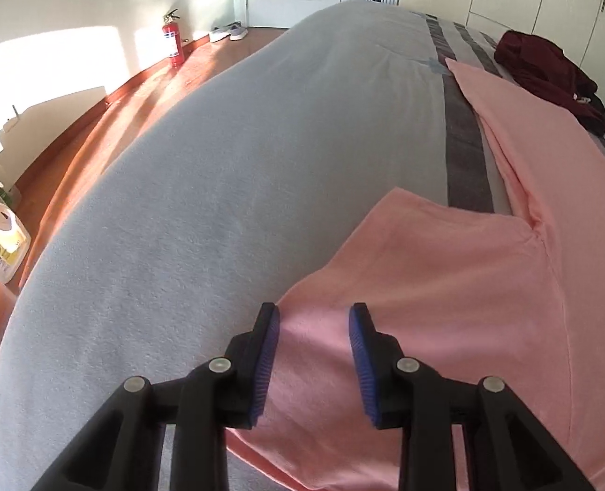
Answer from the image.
<question>Give me the range from the camera to point column 140, row 166. Use millimeters. Tell me briefly.</question>
<answer>Maybe 204 millimetres.</answer>
<question>For this image, determine the depth of point column 107, row 108. Use millimeters. Tell me briefly.</question>
<answer>About 1168 millimetres from the camera.</answer>
<question>What's the camera's distance to point column 499, row 289, in millimeters? Tell me briefly.</question>
<answer>138 millimetres from the camera.</answer>
<question>is point column 435, row 115 nearer to camera compared to point column 537, row 368
True or false?</question>
<answer>false</answer>
